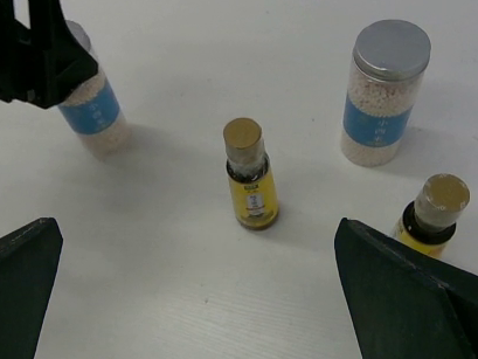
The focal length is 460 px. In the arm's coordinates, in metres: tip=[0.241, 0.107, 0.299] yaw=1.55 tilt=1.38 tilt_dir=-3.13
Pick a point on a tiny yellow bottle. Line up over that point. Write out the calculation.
Tiny yellow bottle: at (249, 167)
Spot straight below the gripper: (261, 355)
Gap right in the picture: about 0.007 m (measured in the arm's xy plane; from this camera angle, the point appears left of the landing spot)
Gap up in the picture: about 0.122 m
Picture right, in the arm's axes = (cos(yaw), sin(yaw)) = (cos(1.55), sin(1.55)) = (0.021, 1.000)
Picture up, in the arm's axes = (-sin(yaw), cos(yaw)) = (-1.000, 0.021)
Move = gap right * picture right + gap up * picture up = 0.007 * (0.021, 1.000) + 0.122 * (-1.000, 0.021) = (-0.122, 0.010) m
Goal = tip + move = (0.241, 0.107) + (-0.122, 0.010) = (0.119, 0.117) m
Distance to move = sqrt((-0.122)^2 + 0.010^2) = 0.122 m
Lined up before moving (within 0.02 m)? 0.122 >= 0.02, so no
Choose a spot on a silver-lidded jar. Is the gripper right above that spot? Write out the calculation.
Silver-lidded jar: at (392, 48)
Spot straight below the gripper: (261, 355)
Gap right in the picture: about 0.127 m
Gap up in the picture: about 0.204 m
Picture right, in the arm's axes = (cos(yaw), sin(yaw)) = (cos(1.55), sin(1.55)) = (0.021, 1.000)
Picture up, in the arm's axes = (-sin(yaw), cos(yaw)) = (-1.000, 0.021)
Move = gap right * picture right + gap up * picture up = 0.127 * (0.021, 1.000) + 0.204 * (-1.000, 0.021) = (-0.201, 0.131) m
Goal = tip + move = (0.241, 0.107) + (-0.201, 0.131) = (0.040, 0.238) m
Distance to move = sqrt((-0.201)^2 + 0.131^2) = 0.240 m
Lined up (within 0.02 m)? 0.240 >= 0.02, so no
